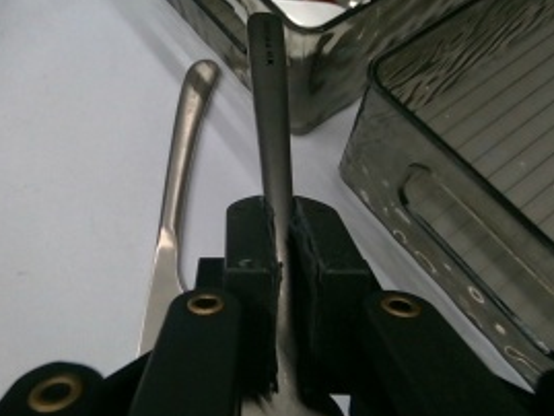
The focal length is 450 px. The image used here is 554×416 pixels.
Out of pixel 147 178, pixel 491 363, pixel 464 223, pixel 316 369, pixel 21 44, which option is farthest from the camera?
pixel 21 44

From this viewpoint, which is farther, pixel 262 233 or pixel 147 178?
pixel 147 178

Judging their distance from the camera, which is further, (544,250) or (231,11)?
(231,11)

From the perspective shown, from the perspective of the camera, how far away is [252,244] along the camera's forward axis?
8.2cm

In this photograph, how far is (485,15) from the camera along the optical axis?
0.638 feet

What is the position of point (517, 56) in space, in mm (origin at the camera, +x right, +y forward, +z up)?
(133, 261, 85)

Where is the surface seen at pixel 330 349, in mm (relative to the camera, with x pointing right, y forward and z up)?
(9, 77, -24)

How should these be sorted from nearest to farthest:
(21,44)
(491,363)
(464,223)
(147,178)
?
1. (464,223)
2. (491,363)
3. (147,178)
4. (21,44)

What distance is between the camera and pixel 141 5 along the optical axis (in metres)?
0.278

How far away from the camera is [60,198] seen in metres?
0.224

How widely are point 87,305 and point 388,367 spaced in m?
0.176

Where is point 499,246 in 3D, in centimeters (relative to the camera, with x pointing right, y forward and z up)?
(7.3, 15.6, -1.3)

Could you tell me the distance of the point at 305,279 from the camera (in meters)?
0.084

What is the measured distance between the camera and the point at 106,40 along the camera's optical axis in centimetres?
26.7

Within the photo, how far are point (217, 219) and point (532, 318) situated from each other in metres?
0.134

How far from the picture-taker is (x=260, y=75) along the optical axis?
131 mm

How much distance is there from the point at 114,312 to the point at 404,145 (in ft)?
0.474

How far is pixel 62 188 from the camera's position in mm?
226

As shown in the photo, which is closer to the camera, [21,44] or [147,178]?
[147,178]

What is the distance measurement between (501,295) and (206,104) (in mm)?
167

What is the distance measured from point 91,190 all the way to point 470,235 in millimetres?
177

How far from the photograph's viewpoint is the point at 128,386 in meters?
0.063

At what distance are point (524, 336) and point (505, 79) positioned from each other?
0.146 m
